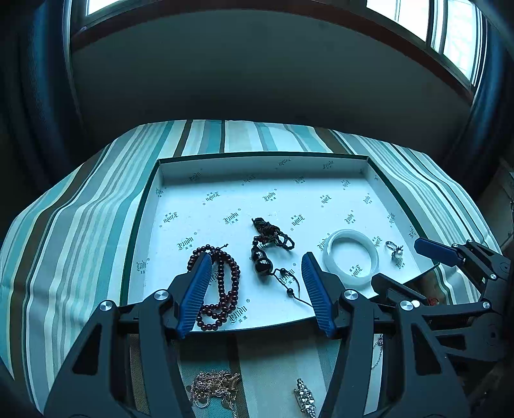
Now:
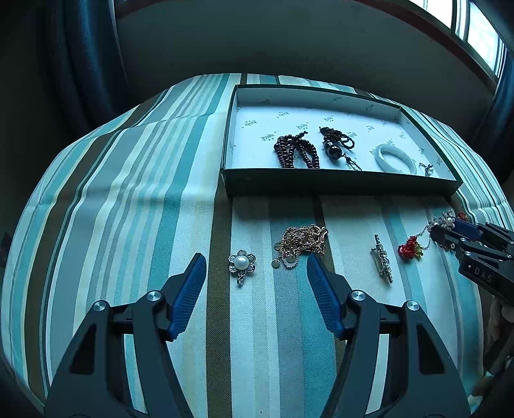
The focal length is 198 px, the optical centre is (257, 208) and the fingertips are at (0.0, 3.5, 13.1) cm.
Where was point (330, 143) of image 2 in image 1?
[259, 254]
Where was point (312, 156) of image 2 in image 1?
[231, 281]
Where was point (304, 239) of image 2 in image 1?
[212, 388]
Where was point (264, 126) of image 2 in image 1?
[185, 222]
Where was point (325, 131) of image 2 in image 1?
[259, 225]
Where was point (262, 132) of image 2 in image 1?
[180, 235]
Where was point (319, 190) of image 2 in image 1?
[236, 331]
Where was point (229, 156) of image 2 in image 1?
[137, 281]
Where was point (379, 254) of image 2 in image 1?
[299, 399]
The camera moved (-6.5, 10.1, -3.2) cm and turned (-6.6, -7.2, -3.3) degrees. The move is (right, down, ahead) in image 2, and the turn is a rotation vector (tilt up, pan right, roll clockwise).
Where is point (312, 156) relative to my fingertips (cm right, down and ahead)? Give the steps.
Match in image 1: (231, 281)
Lens distortion: small
Without the rotation = (231, 281) rotated by (6.6, 7.2, 3.3) degrees = (253, 255)
Disparity in y = 255 − 156 = 99 px
Pixels from centre = 255 − 208 = 47 px
Depth = (focal length × move down − pixels from centre × move ahead) ÷ disparity = (198 × 10.1 − 47 × (-3.2)) ÷ 99 = (1999.8 − (-150.4)) ÷ 99 = 2150.2 ÷ 99 = 21.7 cm
Right of the camera ≈ 6.4 cm
Down from the camera ≈ -6.1 cm
Offset = (right, down, depth) − fingertips = (6.4, -6.1, 21.7) − (0.0, 3.5, 13.1) = (6.4, -9.6, 8.6) cm
Would closing now pinch that exact spot? no
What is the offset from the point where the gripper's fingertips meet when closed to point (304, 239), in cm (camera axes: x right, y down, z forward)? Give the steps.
Match in image 1: (212, 388)
Lens distortion: too large to triangulate
Depth by eye ≈ 15.4 cm
Right of the camera ≈ 3.8 cm
Down from the camera ≈ 2.5 cm
Offset = (right, down, depth) − fingertips = (3.8, 2.5, 15.4) − (0.0, 3.5, 13.1) = (3.8, -1.0, 2.3) cm
Would closing now pinch that exact spot? no
